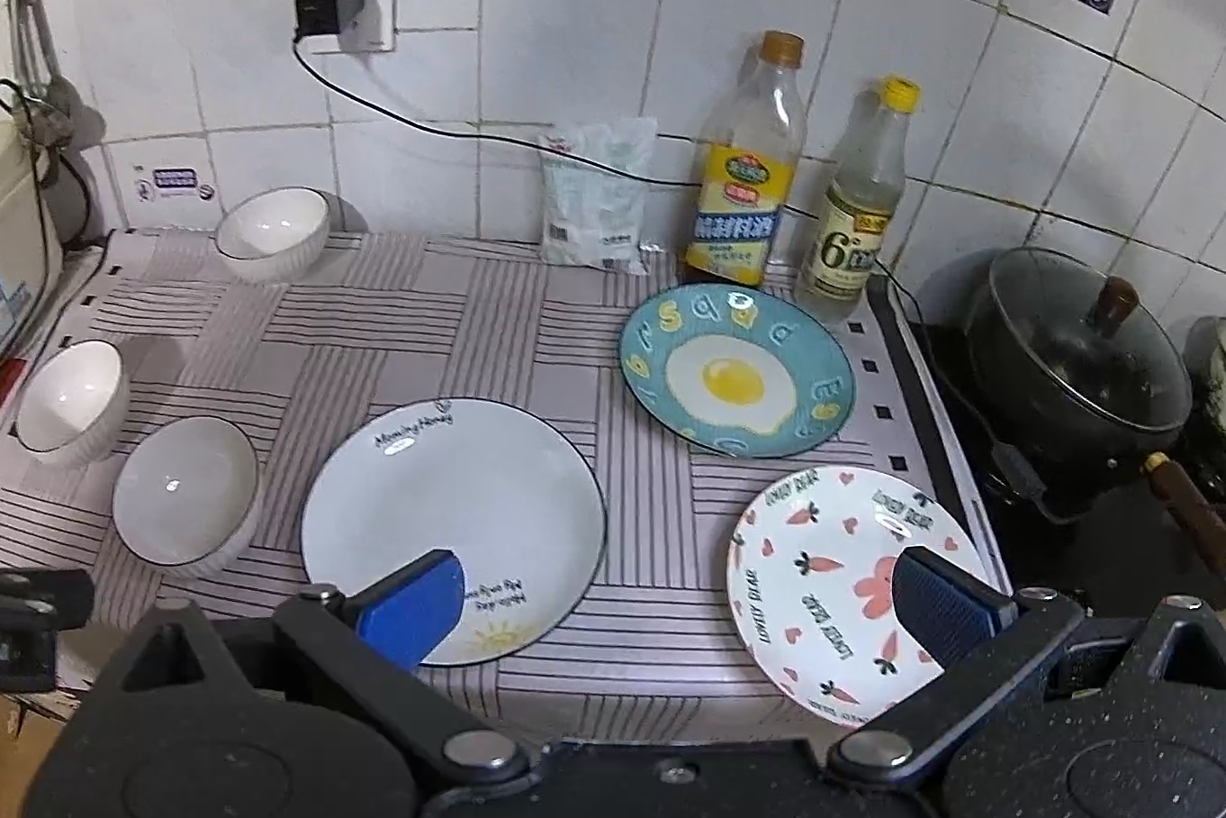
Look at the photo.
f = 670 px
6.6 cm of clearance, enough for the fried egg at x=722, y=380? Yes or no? no
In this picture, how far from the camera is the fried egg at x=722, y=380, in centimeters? roughly 57.0 cm
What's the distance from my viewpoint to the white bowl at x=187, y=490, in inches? roughly 15.4 in
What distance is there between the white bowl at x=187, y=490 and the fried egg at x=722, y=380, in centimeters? roughly 43.9 cm
